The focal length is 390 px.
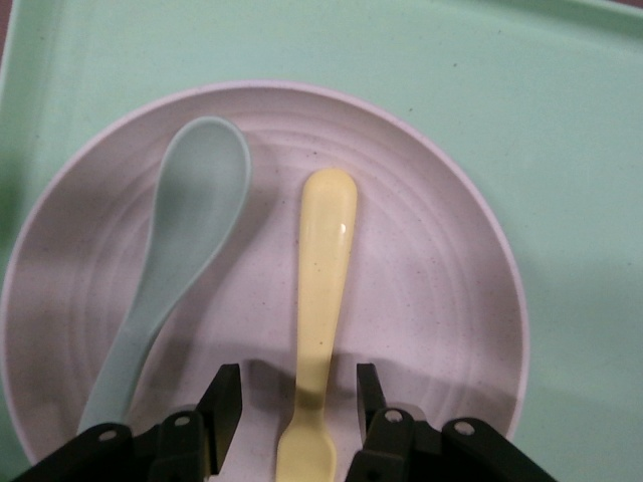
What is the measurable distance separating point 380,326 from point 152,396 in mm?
103

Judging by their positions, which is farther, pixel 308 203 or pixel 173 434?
pixel 308 203

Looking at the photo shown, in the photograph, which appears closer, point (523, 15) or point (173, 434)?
point (173, 434)

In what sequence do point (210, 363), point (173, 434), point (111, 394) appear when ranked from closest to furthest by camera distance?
point (173, 434), point (111, 394), point (210, 363)

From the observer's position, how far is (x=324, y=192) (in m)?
0.15

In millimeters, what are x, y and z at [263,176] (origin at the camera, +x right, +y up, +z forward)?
(-25, 27, 160)

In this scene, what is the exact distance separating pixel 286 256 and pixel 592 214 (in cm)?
13.1

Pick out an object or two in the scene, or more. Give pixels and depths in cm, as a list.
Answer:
- plate (433, 300): 16.5 cm
- spoon (192, 220): 15.0 cm
- fork (326, 272): 15.4 cm

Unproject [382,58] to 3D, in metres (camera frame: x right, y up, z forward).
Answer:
(0.024, 0.077, 0.162)

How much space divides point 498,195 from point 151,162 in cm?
14.3

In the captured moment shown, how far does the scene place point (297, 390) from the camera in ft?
0.52

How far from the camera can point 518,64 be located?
0.528 feet

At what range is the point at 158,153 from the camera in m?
0.15

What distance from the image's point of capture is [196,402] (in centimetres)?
16.6

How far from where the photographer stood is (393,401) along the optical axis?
165mm

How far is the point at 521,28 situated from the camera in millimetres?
160

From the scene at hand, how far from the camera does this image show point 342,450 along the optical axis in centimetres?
16.8

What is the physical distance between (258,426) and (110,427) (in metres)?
0.07
